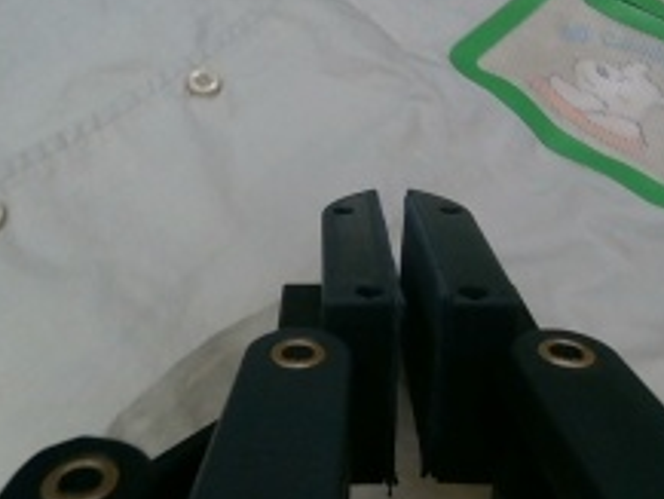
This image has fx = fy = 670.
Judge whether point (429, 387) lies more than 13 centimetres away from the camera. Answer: no
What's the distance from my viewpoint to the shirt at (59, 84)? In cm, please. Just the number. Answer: 21.0
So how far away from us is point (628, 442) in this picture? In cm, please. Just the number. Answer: 6.1
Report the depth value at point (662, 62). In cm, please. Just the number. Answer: 22.5
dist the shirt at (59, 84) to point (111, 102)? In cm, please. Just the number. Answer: 2.0
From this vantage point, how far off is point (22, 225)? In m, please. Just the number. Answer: 0.182
